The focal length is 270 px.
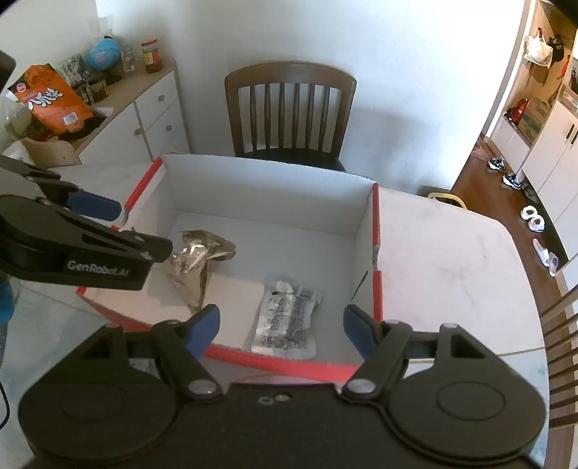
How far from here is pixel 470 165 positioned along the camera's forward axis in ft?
6.131

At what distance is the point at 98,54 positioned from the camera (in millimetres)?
622

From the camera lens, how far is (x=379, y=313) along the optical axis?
20.6 cm

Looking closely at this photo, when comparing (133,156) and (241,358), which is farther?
(133,156)

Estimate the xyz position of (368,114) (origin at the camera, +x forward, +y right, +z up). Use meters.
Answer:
(0.937, 0.341, 0.527)

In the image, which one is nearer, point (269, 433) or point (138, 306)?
point (269, 433)

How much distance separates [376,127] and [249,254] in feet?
2.975

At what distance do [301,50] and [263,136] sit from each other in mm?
379

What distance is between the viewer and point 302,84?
846mm

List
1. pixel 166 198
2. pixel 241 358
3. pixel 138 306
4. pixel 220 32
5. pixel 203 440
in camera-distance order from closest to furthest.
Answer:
pixel 203 440 < pixel 241 358 < pixel 138 306 < pixel 166 198 < pixel 220 32

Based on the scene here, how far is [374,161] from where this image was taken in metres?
1.122

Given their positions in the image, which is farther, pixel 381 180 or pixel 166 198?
pixel 381 180

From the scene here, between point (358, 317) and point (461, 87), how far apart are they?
1118mm

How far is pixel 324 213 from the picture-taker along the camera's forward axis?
1.150 ft

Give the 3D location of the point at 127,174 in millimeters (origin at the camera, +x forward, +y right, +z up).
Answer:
(458, -309, 145)

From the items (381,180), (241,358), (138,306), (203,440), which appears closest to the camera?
(203,440)

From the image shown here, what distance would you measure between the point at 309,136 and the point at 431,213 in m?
0.720

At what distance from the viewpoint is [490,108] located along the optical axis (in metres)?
0.752

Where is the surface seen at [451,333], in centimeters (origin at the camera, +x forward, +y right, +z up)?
(7.5, 5.8, -3.0)

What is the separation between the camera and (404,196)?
17.18 inches

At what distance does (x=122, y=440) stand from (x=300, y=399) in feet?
0.130

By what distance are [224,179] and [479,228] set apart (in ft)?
1.488

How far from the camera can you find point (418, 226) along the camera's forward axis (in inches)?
15.72
